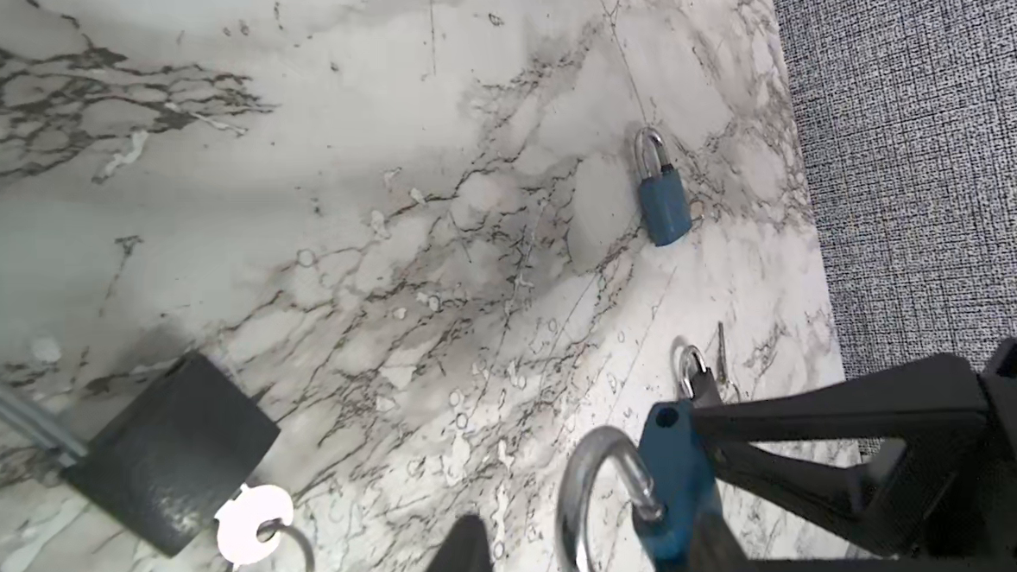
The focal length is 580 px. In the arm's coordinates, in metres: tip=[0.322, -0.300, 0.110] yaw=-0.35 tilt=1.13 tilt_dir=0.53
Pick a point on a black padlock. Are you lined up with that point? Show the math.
Black padlock: pixel (172, 454)
Where the gripper would land if it went straight down: (269, 499)
Gap right in the image ≈ -0.029 m
Gap up in the image ≈ 0.012 m
Image right, in the arm's axes = (cos(yaw), sin(yaw)) = (cos(-0.35), sin(-0.35)) = (0.939, -0.343)
Image up, in the arm's axes = (-sin(yaw), cos(yaw)) = (0.343, 0.939)
Move = gap right · image right + gap up · image up = -0.029 · (0.939, -0.343) + 0.012 · (0.343, 0.939) = (-0.023, 0.021) m
Target = tip + move = (0.322, -0.300) + (-0.023, 0.021) = (0.299, -0.279) m
Length of the move = √((-0.023)² + 0.021²) = 0.031 m
Lined up (within 0.02 m)? 0.031 ≥ 0.02, so no
